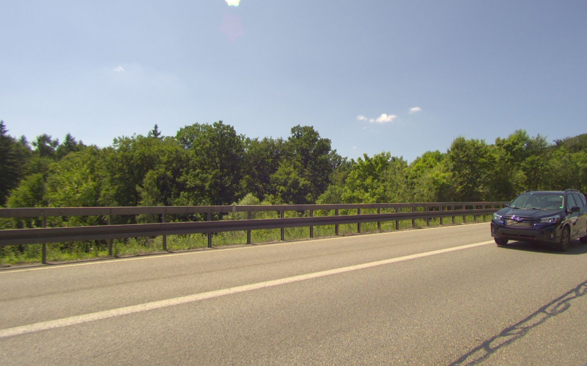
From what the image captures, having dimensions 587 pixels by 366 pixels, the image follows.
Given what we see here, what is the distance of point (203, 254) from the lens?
8847 millimetres

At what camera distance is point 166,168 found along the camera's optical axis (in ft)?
194

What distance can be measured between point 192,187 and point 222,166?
619cm

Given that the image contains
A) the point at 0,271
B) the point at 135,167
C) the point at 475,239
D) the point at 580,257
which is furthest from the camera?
the point at 135,167

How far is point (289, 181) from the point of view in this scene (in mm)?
62130

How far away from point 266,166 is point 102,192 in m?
28.4

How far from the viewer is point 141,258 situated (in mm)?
8285

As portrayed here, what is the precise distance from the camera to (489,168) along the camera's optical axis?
32.8 meters

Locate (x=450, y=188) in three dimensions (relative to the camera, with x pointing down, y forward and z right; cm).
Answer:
(44, 3095, 1350)

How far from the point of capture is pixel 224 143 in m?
58.6

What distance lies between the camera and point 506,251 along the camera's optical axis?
9.57 metres

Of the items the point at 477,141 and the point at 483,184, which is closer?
the point at 483,184

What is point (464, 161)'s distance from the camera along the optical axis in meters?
34.6

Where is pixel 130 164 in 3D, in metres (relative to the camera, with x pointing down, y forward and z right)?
(-2.79, 58.95, -26.27)

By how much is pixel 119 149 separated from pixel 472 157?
5311 centimetres

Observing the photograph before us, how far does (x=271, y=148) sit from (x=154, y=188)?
2627cm

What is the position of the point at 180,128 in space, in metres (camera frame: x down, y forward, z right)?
(-11.37, 79.66, -24.55)

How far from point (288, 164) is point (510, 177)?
36973 mm

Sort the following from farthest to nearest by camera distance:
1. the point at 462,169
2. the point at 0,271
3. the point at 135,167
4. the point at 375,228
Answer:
1. the point at 135,167
2. the point at 462,169
3. the point at 375,228
4. the point at 0,271

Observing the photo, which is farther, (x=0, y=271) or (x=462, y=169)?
(x=462, y=169)

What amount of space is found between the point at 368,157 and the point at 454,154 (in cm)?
787

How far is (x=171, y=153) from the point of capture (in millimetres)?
61413

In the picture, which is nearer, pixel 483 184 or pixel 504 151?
pixel 483 184
